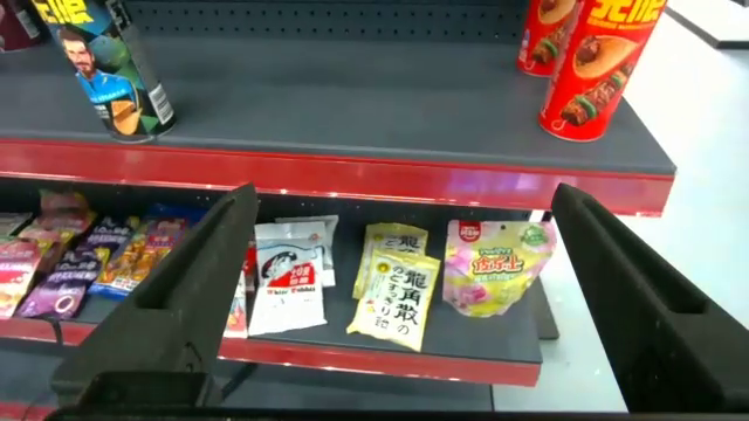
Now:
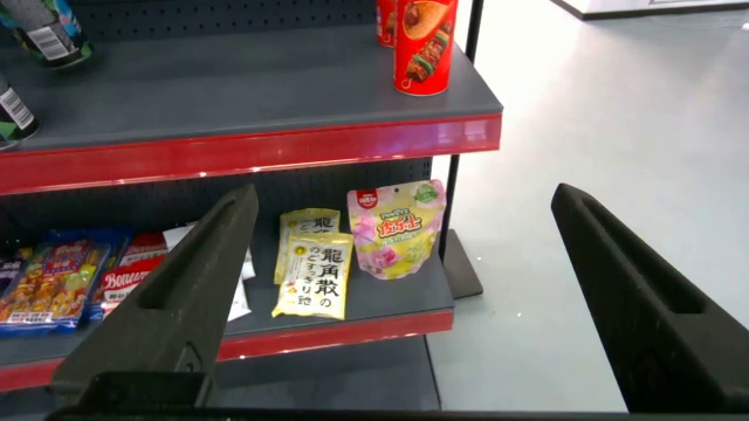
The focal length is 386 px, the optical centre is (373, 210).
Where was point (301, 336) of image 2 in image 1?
[375, 359]
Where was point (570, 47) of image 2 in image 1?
[699, 78]
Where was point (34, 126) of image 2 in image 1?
[172, 122]
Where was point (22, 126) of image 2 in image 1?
[163, 121]
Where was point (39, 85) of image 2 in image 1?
[178, 78]
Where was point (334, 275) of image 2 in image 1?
[415, 301]
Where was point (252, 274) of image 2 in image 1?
[332, 283]
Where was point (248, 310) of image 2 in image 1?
[324, 321]
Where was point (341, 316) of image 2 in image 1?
[417, 347]
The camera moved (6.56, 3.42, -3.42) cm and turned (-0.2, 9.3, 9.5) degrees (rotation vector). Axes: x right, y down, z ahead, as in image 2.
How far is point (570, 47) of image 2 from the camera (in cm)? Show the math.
In image 1: (699, 78)
Lens distortion: small
With the camera's turn undone = (699, 78) rotated by (0.2, -9.3, -9.5) degrees = (582, 49)
Parallax in x = 582 - 570 = 12 px
Pixels from centre = 582 - 373 = 209 px
Depth = (focal length * move right - pixels from centre * move ahead) / parallax = (386 * 6.56 - 209 * (-3.42)) / 12 = (2532.16 - (-714.78)) / 12 = 3246.94 / 12 = 270.6 cm
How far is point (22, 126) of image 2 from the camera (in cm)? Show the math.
In image 1: (163, 121)
Lens distortion: small
With the camera's turn undone = (163, 121) rotated by (0.2, -9.3, -9.5) degrees = (59, 155)
Parallax in x = 59 - 22 = 37 px
Pixels from centre = 59 - 373 = -314 px
Depth = (focal length * move right - pixels from centre * move ahead) / parallax = (386 * 6.56 - (-314) * (-3.42)) / 37 = (2532.16 - 1073.88) / 37 = 1458.28 / 37 = 39.4 cm
